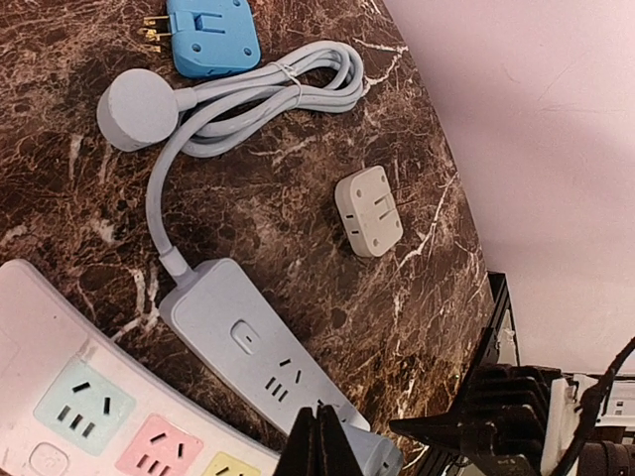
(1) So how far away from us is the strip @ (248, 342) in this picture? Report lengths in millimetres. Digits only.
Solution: 161
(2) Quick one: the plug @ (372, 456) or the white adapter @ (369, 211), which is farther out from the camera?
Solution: white adapter
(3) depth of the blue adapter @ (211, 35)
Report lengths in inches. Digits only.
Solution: 6.7
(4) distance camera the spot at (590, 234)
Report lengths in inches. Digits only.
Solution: 15.9
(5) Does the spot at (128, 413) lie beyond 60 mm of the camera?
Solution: Yep
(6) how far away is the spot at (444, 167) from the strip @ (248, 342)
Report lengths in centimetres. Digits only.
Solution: 33.1
